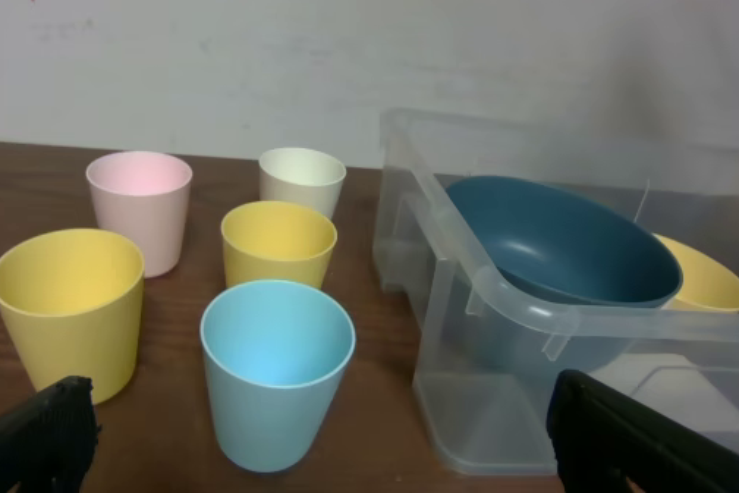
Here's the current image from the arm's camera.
Where does the ribbed yellow cup near [66, 279] sit, left or right, with respect to the gripper?
Answer: left
Tell me which is closer to the gripper: the blue cup near [277, 330] or the dark teal bowl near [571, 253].
Answer: blue cup
What's the forward offset of the ribbed yellow cup near [66, 279] from the fingertips along the tool axis, in cm? Roughly is fine. Just the number.
Answer: 18
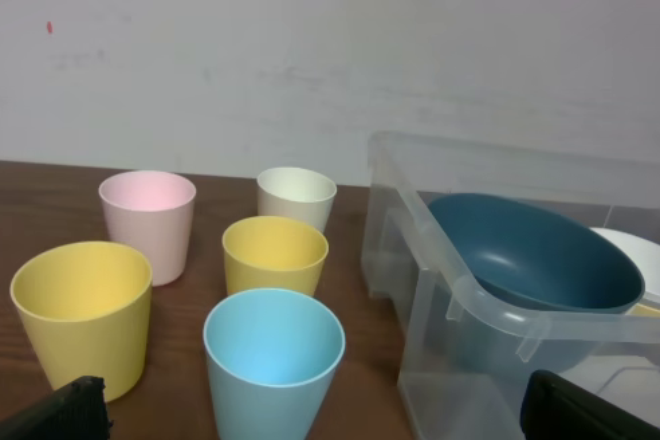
Where does the dark teal bowl near [539, 260] sit, left or right, with respect to the gripper?
Answer: right
Tell me which is closer to the gripper: the ribbed yellow cup near [81, 287] or the blue cup near [274, 334].
Answer: blue cup
What's the forward offset of the dark teal bowl near [539, 260] from the fingertips along the tool axis, in cm? Roughly is fine. Just the number.
Answer: 28
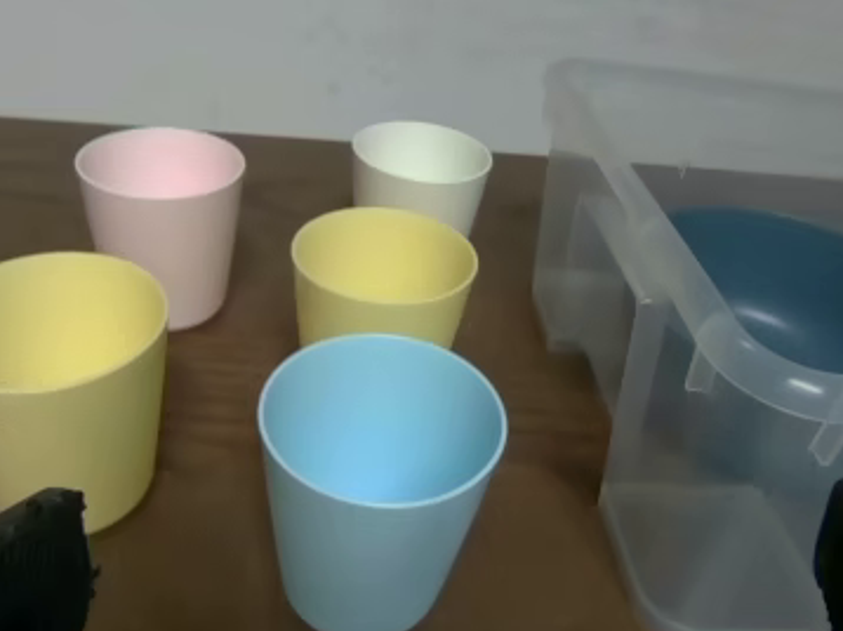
Where does the ribbed yellow cup near [43, 333] sit, left or right, with respect to the gripper?
Answer: left
What's the forward offset of the blue cup near [382, 415] from the fingertips along the tool axis, in cm? Roughly is fine. Just the number.
Answer: 15
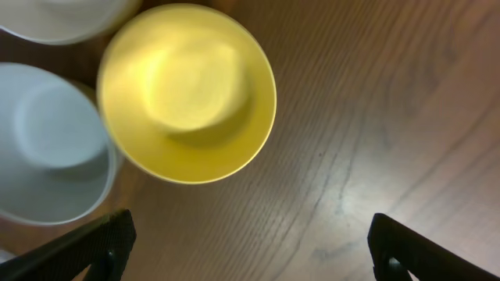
Where does the white bowl near [59, 156] sit, left or right, with respect to the gripper?
Answer: left
What's the forward offset of the white bowl near [59, 156] from the fingertips along the tool axis, in cm? Roughly is fine. Just the number.
Answer: 12
